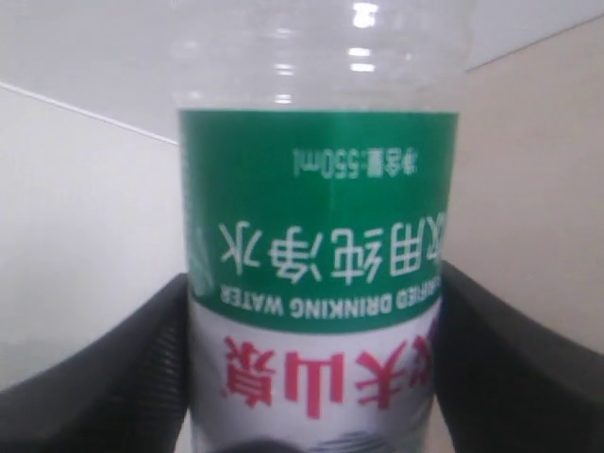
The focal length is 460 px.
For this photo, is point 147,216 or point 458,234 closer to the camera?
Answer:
point 458,234
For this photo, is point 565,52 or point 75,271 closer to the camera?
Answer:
point 565,52
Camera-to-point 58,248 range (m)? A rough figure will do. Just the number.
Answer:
0.52
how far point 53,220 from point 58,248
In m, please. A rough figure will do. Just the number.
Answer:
0.03
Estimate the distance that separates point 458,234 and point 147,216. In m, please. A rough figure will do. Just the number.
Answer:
0.39
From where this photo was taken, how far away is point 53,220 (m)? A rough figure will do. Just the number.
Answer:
0.52
